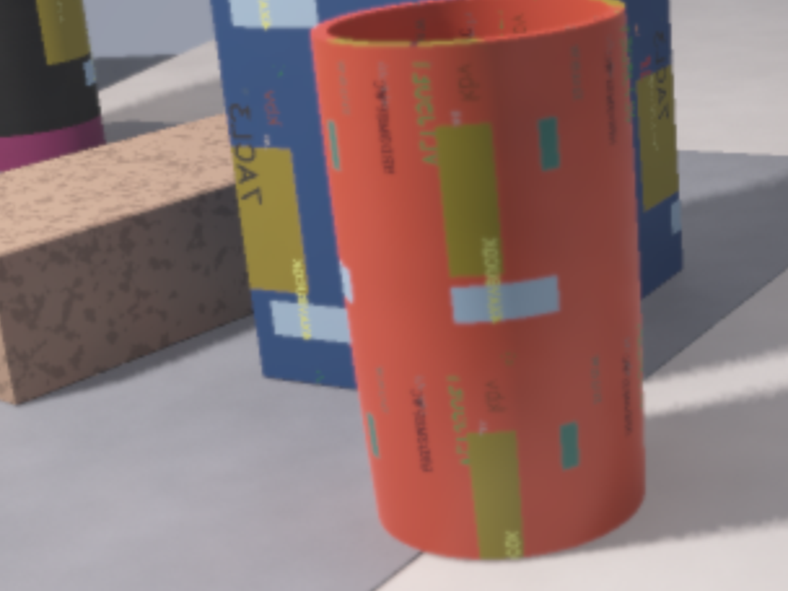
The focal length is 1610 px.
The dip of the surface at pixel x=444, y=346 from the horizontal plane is 89 deg.
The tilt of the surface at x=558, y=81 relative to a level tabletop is 90 deg.
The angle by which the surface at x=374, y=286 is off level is 89 deg.
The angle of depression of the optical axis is 18 deg.
